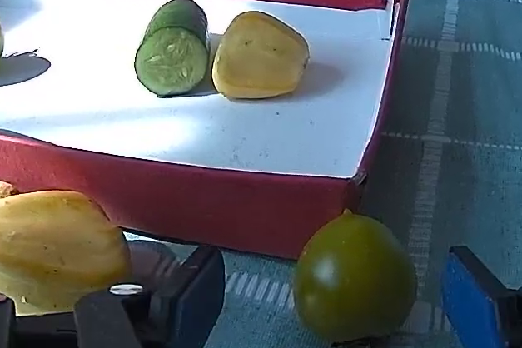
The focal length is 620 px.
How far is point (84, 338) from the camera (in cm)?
7.7
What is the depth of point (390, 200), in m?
0.23
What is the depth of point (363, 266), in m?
0.16
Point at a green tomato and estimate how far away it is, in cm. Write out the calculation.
Position in the image: (355, 285)
Edges: (306, 243), (402, 325)
Span in the image = sqrt((402 - 306)^2 + (325 - 243)^2) = 126 px
True span: about 3.5 cm
Depth = focal length * true span / span in the image = 620 * 3.5 / 126 = 17.2 cm
